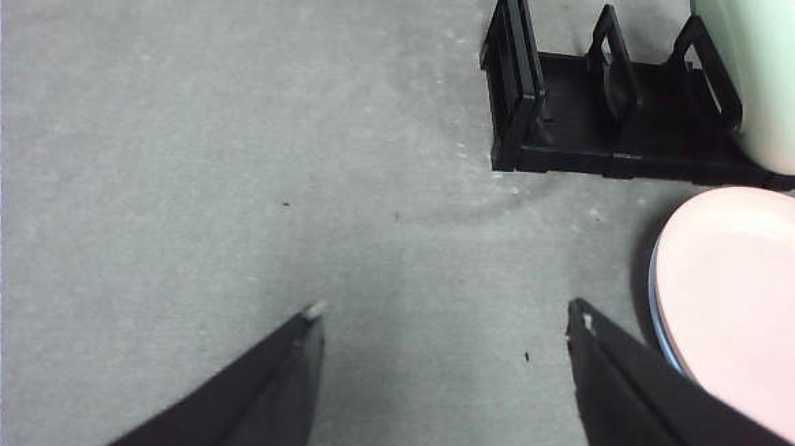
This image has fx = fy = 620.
(1) Tell me how far the end effector's fingertips are from the pink plate at [772, 322].
(1) 20.5cm
(2) 37.1cm
(3) 67.2cm
(4) 121.7cm
Solution: 2
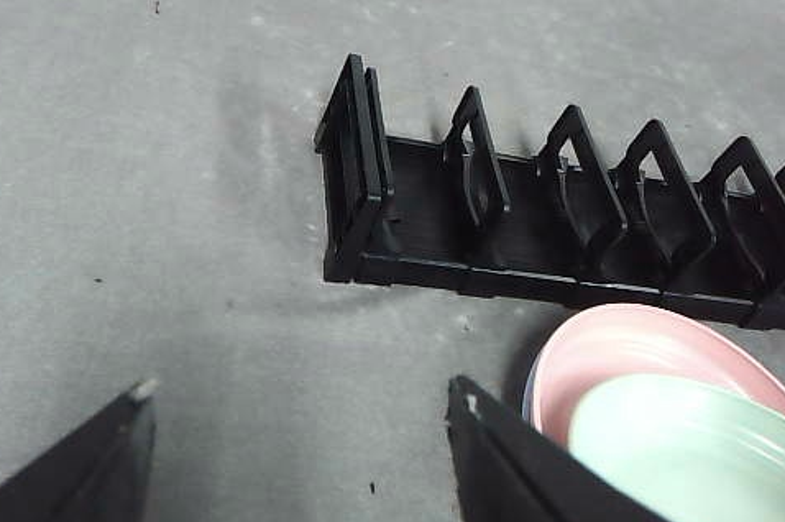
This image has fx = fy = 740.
(2) Tell me how far the end effector's fingertips are from the black rack at [504, 214].
(1) 50.2cm
(2) 77.4cm
(3) 32.5cm
(4) 21.1cm
Solution: 3
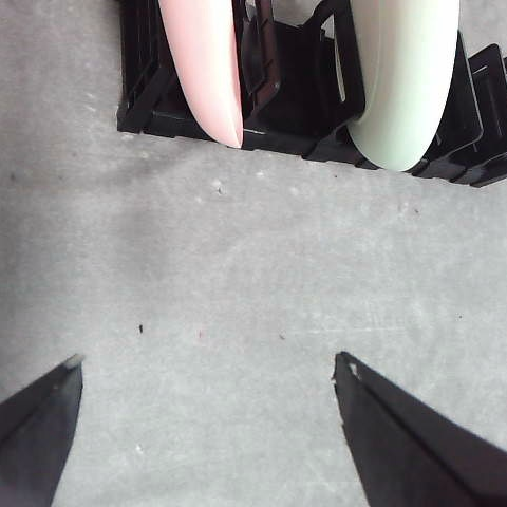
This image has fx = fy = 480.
(3) Tell me how far the end effector's fingertips are from the rack at [286, 95].
(1) 32.3cm
(2) 20.5cm
Solution: 1
